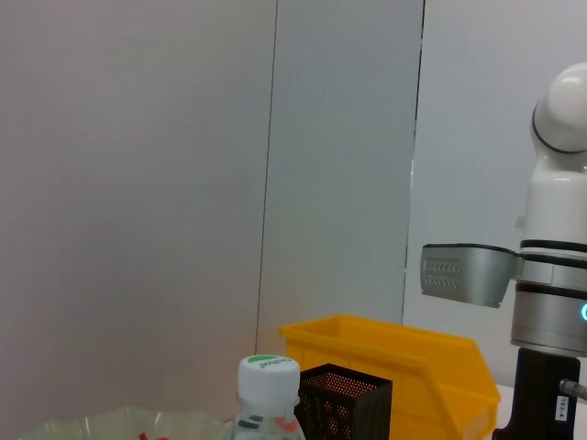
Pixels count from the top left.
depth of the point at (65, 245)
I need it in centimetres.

49.7 centimetres.

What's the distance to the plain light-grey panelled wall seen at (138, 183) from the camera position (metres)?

0.553 metres.

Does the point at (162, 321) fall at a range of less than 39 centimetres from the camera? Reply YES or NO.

NO.

